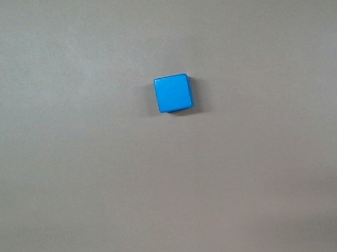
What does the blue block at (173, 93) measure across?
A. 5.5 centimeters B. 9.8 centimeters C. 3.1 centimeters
A
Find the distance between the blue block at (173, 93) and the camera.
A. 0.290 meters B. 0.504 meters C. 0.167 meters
B
